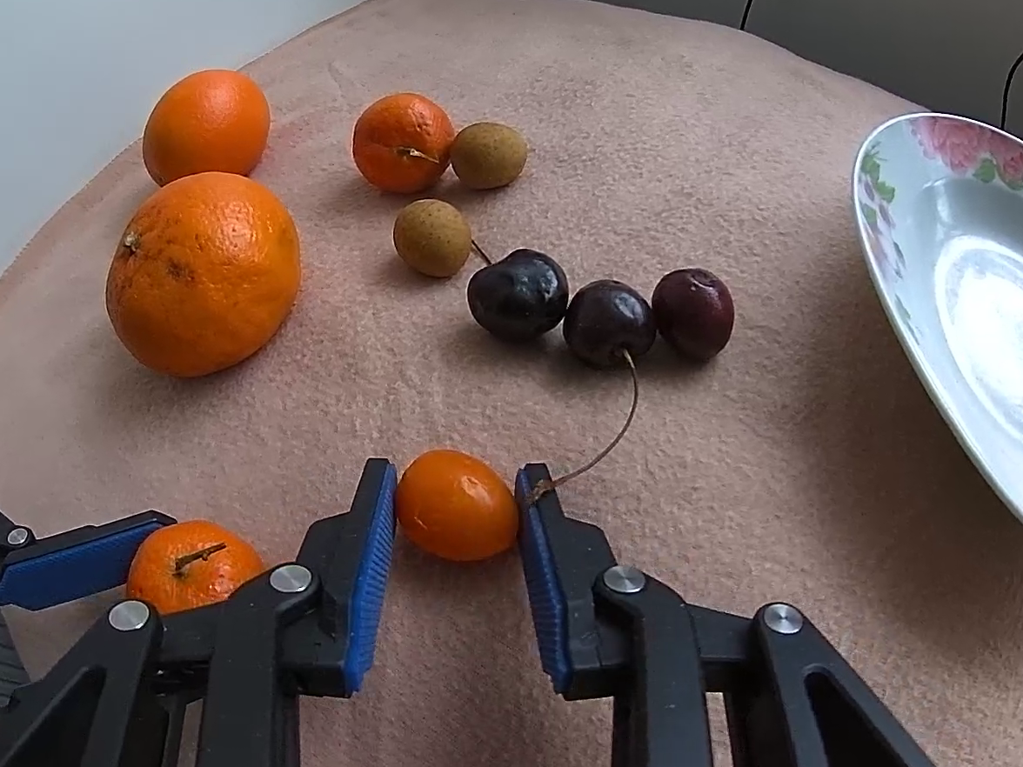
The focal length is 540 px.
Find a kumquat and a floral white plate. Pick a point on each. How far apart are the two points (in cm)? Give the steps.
Kumquat: pixel (457, 504), depth ≈ 10.7 cm
Floral white plate: pixel (881, 246), depth ≈ 11.1 cm
Difference in the image plane ≈ 13.3 cm
Depth difference = 11.1 - 10.7 = 0.4 cm
Distance = √(difference in the image plane² + depth difference²) = √(13.3² + 0.4²) = 13.3 cm
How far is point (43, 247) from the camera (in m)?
0.265
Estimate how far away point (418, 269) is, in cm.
17.6
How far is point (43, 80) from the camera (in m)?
0.227
